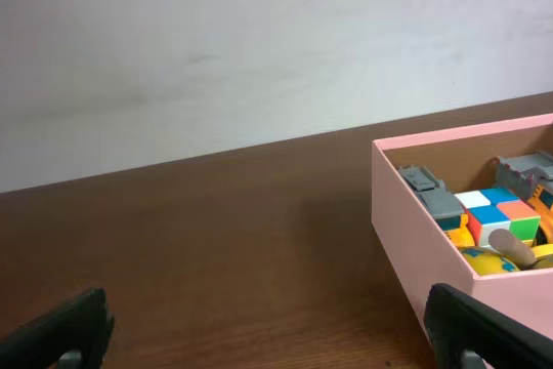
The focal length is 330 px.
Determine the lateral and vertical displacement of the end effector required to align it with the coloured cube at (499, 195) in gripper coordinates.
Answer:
Right: 21.5 cm, down: 7.3 cm
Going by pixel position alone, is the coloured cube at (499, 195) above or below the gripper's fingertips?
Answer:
Above
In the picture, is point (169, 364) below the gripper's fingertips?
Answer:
Yes
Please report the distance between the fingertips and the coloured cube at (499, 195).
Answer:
Approx. 30.6 cm
